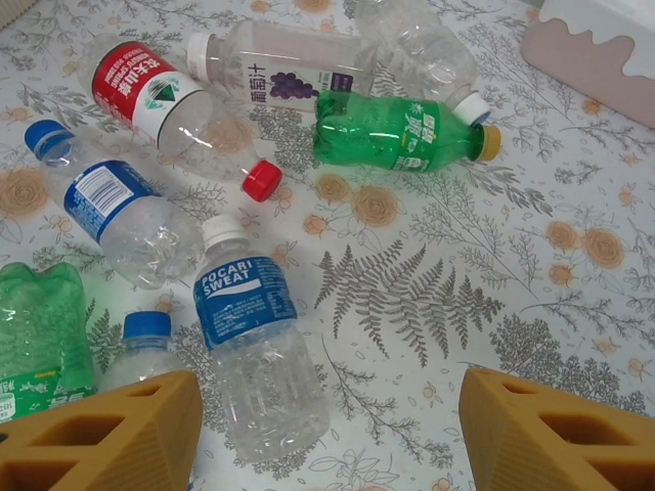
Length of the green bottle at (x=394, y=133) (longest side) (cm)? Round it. Looks like 14 cm.
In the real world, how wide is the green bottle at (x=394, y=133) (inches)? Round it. Approximately 2 in.
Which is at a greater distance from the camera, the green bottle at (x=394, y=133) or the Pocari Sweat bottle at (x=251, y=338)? Farther: the green bottle
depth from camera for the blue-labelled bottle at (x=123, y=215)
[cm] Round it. I'd estimate 27 cm.
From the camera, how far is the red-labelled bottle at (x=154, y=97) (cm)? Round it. The camera is 30 cm from the red-labelled bottle at (x=154, y=97).
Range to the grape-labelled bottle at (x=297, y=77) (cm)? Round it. The grape-labelled bottle at (x=297, y=77) sits about 34 cm away.
